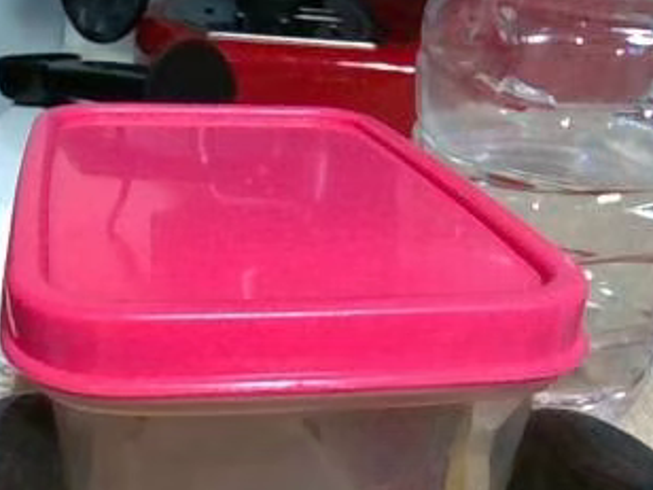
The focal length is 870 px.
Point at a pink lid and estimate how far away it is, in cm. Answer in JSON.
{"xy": [206, 251], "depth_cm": 10.1}
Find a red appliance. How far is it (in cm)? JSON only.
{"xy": [342, 54], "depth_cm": 37.6}
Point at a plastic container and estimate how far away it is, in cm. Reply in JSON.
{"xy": [291, 334], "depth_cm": 8.6}
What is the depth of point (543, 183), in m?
0.158
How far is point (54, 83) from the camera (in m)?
0.404
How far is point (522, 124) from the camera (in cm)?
15.4
